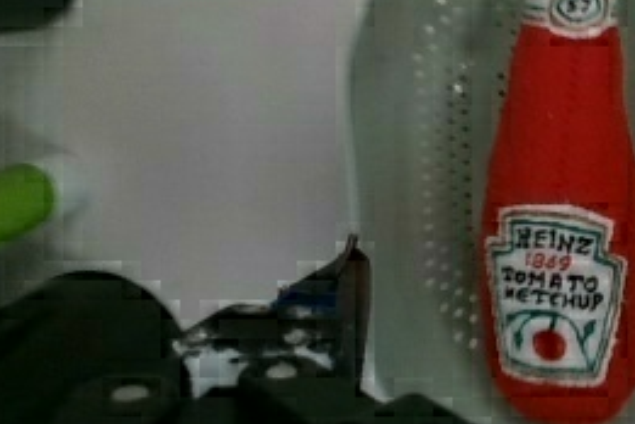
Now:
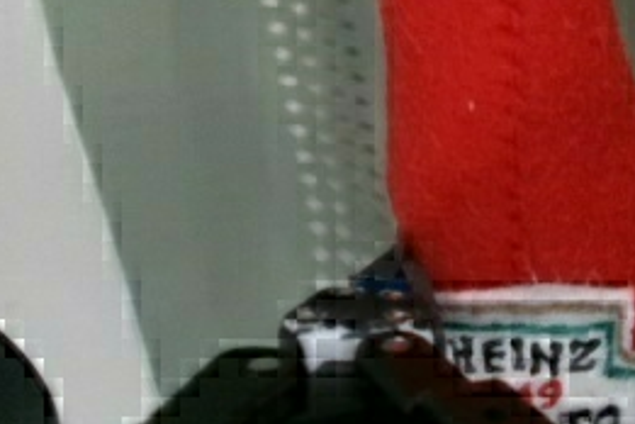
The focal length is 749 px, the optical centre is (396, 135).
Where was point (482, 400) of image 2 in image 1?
on the gripper
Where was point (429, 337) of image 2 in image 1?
on the gripper
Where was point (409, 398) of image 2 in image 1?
on the gripper
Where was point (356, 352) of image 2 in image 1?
on the gripper
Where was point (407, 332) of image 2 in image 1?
on the gripper
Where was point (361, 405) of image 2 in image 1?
on the gripper
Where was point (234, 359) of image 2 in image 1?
on the gripper
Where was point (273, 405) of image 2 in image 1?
on the gripper
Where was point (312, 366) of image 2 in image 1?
on the gripper
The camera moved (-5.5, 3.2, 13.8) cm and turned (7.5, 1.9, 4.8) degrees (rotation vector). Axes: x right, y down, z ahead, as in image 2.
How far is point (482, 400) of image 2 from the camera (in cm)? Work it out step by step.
Match in image 1: it moves with the camera, so can't triangulate
Depth ≈ 8.7 cm
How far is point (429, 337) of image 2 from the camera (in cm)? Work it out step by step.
Match in image 1: it moves with the camera, so can't triangulate
Depth ≈ 11.5 cm
